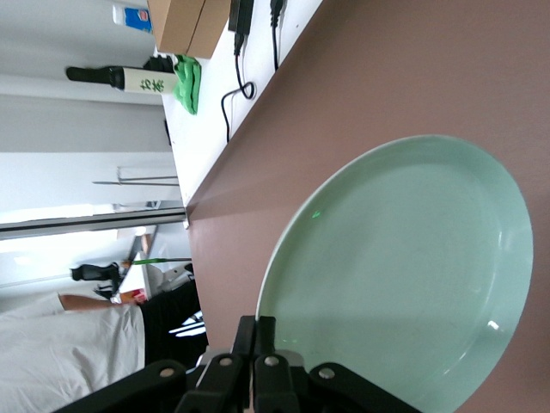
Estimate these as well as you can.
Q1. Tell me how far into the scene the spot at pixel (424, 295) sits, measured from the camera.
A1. 18.7cm

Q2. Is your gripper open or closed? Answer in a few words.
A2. Closed, or nearly so.

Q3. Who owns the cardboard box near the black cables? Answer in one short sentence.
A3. I can't tell who owns the box from this photo.

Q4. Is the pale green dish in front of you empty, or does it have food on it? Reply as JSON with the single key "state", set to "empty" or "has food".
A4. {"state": "empty"}

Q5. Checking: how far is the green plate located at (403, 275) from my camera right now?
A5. 18.2cm

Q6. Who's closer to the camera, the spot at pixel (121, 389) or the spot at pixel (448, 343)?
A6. The spot at pixel (121, 389)

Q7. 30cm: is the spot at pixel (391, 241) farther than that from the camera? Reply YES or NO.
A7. NO

